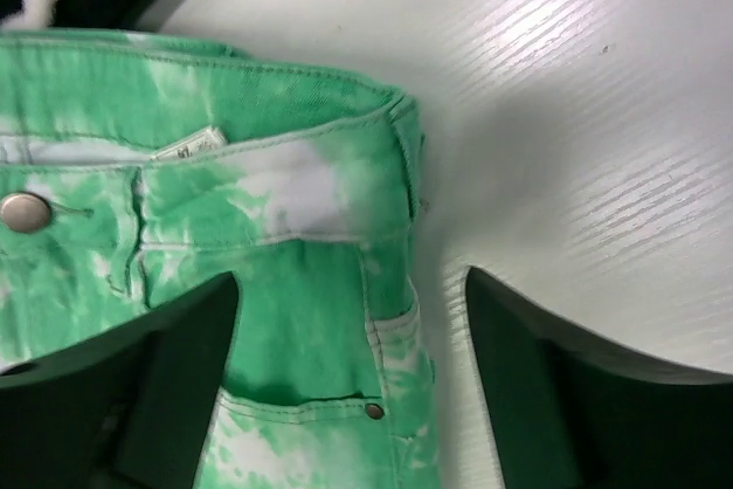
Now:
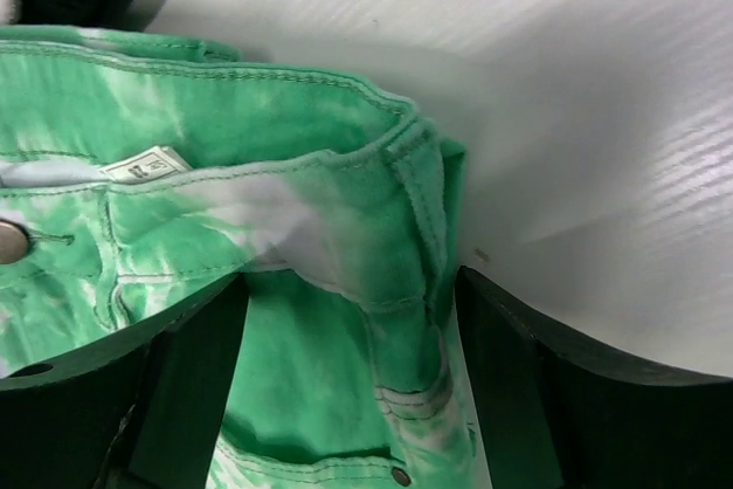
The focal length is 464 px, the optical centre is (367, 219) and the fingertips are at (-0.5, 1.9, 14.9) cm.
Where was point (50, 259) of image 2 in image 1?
[67, 231]
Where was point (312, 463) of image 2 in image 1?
[298, 405]
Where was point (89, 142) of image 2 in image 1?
[121, 125]
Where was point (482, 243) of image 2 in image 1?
[425, 195]
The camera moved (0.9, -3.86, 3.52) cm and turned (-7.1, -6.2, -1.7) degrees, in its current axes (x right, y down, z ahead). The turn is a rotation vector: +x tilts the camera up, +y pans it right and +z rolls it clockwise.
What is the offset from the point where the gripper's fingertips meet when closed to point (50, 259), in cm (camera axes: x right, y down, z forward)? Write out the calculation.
Match in image 1: (67, 231)
Lens distortion: small
With the camera's turn undone = (67, 231) rotated by (7.1, 6.2, 1.7) degrees = (133, 167)
Parallax in y = 167 − 259 = -92 px
Pixels from centre = 167 − 219 = -52 px
Depth = (focal length × move down − pixels from centre × move ahead) ÷ parallax = (464 × (-3.86) − (-52) × 3.52) ÷ (-92) = (-1791.04 − (-183.04)) ÷ (-92) = -1608 ÷ (-92) = 17.5 cm
Right of the camera = (x − centre x) × depth ÷ focal length = (50 − 367) × 17.5 ÷ 464 = -12.0 cm
Down from the camera = (y − centre y) × depth ÷ focal length = (259 − 219) × 17.5 ÷ 464 = 1.5 cm
Offset = (right, down, depth) − fingertips = (-12.0, 1.5, 17.5) − (-0.5, 1.9, 14.9) = (-11.5, -0.4, 2.6) cm
Is that point where the fingertips would close? no
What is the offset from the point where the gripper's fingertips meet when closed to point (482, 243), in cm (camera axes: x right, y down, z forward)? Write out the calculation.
Match in image 1: (425, 195)
Lens distortion: small
With the camera's turn undone = (425, 195) rotated by (7.1, 6.2, 1.7) degrees = (480, 138)
Parallax in y = 138 − 243 = -105 px
Pixels from centre = 138 − 219 = -81 px
Depth = (focal length × move down − pixels from centre × move ahead) ÷ parallax = (464 × (-3.86) − (-81) × 3.52) ÷ (-105) = (-1791.04 − (-285.12)) ÷ (-105) = -1505.92 ÷ (-105) = 14.3 cm
Right of the camera = (x − centre x) × depth ÷ focal length = (482 − 367) × 14.3 ÷ 464 = 3.5 cm
Down from the camera = (y − centre y) × depth ÷ focal length = (243 − 219) × 14.3 ÷ 464 = 0.7 cm
Offset = (right, down, depth) − fingertips = (3.5, 0.7, 14.3) − (-0.5, 1.9, 14.9) = (4.0, -1.2, -0.6) cm
Is that point where the fingertips would close? maybe
